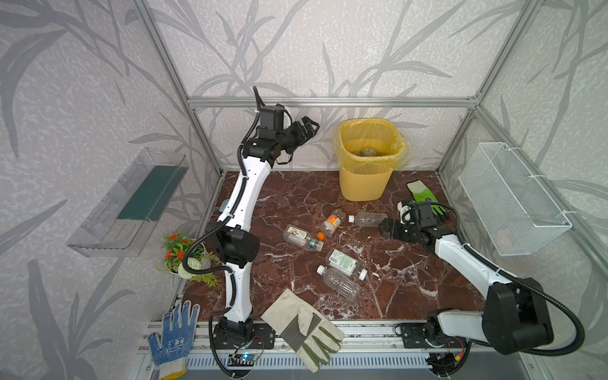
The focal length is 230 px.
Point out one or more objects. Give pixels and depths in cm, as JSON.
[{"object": "white wire mesh basket", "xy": [518, 215], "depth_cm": 65.1}, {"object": "yellow ribbed plastic bin", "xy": [369, 149], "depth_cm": 107.8}]
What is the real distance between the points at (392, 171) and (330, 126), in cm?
35.3
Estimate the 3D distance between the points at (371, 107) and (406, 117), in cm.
17.4
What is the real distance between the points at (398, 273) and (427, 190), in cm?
45.6
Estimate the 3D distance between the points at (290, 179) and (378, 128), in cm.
49.8
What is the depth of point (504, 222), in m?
0.82
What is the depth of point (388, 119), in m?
1.06
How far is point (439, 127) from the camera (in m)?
1.10
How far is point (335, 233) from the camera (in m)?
1.00
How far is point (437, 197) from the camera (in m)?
1.12
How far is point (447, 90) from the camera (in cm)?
95.8
